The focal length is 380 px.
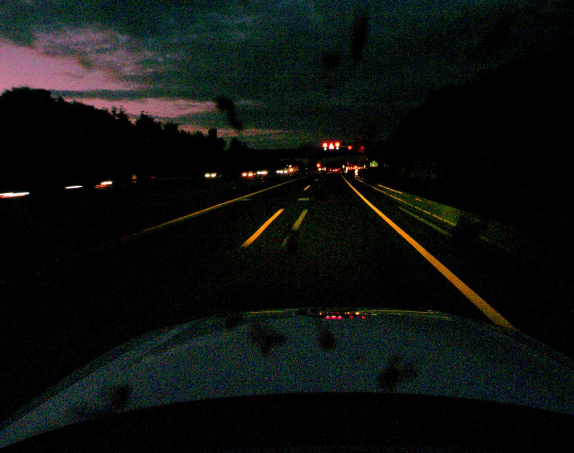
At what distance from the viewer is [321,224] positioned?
1008 cm

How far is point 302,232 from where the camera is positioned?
9.00 m

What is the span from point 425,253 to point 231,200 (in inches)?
530

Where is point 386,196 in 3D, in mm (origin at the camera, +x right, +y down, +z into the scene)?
(4936, -1435, 18236)

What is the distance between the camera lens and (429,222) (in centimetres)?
980

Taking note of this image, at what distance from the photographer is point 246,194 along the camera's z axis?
2205 centimetres

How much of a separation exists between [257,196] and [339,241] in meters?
12.9

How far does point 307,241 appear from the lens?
788 centimetres

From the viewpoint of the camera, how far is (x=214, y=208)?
15.0 m

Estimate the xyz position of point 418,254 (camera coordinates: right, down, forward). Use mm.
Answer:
(2286, 488, 6460)

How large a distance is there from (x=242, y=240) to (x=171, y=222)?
3969 millimetres

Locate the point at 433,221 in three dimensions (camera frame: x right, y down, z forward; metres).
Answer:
(3.96, -0.12, 9.91)

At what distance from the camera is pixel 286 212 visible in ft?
42.6

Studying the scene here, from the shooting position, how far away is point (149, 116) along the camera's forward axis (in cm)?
7783

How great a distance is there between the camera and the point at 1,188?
39.5 metres
